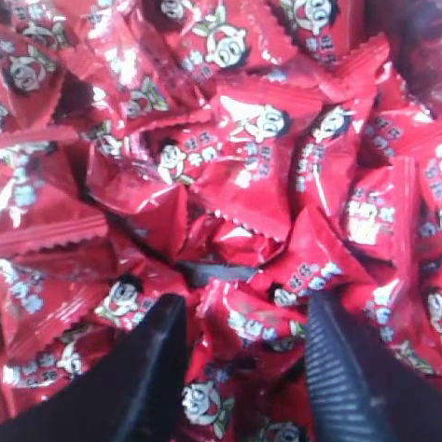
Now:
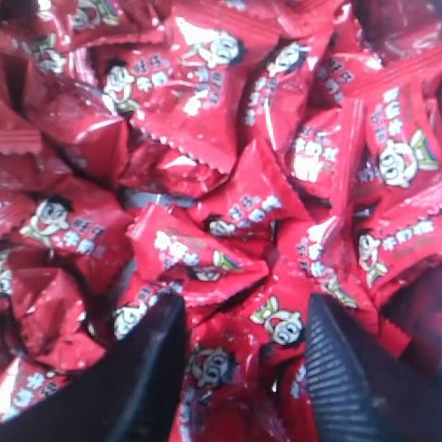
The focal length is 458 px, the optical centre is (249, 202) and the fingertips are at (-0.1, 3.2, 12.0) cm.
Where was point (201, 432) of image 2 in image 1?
out of view
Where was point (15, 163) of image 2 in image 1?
[85, 249]
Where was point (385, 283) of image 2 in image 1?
out of view
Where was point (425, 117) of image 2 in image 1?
out of view
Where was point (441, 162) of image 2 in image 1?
out of view
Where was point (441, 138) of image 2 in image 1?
out of view
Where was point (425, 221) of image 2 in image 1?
out of view
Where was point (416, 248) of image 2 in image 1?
out of view
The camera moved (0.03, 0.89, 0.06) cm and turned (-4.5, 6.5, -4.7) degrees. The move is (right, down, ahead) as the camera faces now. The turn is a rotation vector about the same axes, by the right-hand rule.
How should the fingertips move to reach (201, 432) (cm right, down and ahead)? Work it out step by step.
Same point in image 1: out of view, so can't triangulate
Depth by eye ≈ 11.8 cm
Right of the camera = (x - centre x) * depth / focal length = (201 - 249) * 11.8 / 458 = -1.2 cm
Down from the camera = (y - centre y) * depth / focal length = (432 - 202) * 11.8 / 458 = 5.9 cm
From the fingertips = (right, down, depth) - fingertips = (-1.2, 5.9, 11.8) - (-0.1, 3.2, 12.0) = (-1.1, 2.7, -0.2) cm
If I closed now, would that point be between the fingertips? no
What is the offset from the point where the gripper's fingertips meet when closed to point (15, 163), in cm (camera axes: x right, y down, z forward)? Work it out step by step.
Same point in image 1: (85, 249)
Lens distortion: small
Corrected for the turn = (85, 249) rotated by (4.5, -6.5, 4.7) degrees = (22, 198)
Parallax in y = 198 - 163 = 35 px
Pixels from centre = 198 - 202 = -4 px
Depth = (focal length * move down - pixels from centre * move ahead) / parallax = (458 * 0.89 - (-4) * 0.06) / 35 = (407.62 - (-0.24)) / 35 = 407.86 / 35 = 11.7 cm
Right of the camera = (x - centre x) * depth / focal length = (15 - 249) * 11.7 / 458 = -6.0 cm
Down from the camera = (y - centre y) * depth / focal length = (163 - 202) * 11.7 / 458 = -1.0 cm
From the fingertips = (right, down, depth) - fingertips = (-6.0, -1.0, 11.7) - (-0.1, 3.2, 12.0) = (-5.9, -4.2, -0.3) cm
If I closed now, would that point be between the fingertips? no
